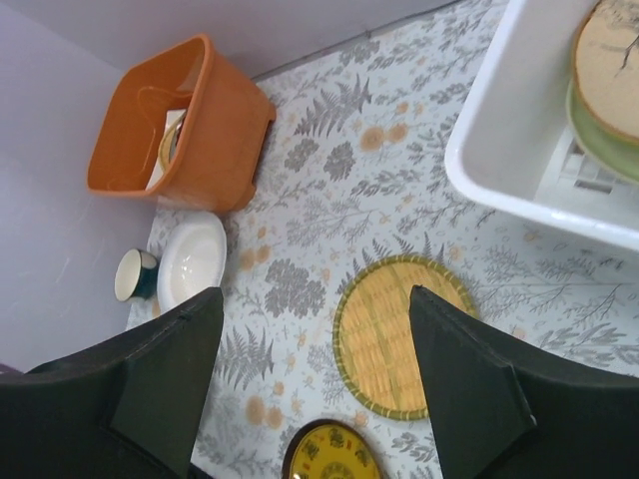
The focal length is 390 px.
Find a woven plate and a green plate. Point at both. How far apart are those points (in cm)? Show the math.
Woven plate: pixel (373, 348), depth ≈ 46.1 cm
Green plate: pixel (617, 155), depth ≈ 29.2 cm
Gap across the image ≈ 24.9 cm
Depth gap = 46.1 − 29.2 = 16.9 cm
Distance = √(gap across the image² + depth gap²) = √(24.9² + 16.9²) = 30.1 cm
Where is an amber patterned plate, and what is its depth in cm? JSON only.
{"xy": [326, 449], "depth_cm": 47.2}
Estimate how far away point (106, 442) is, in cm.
6.9
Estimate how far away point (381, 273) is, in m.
0.471
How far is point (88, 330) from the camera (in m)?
0.853
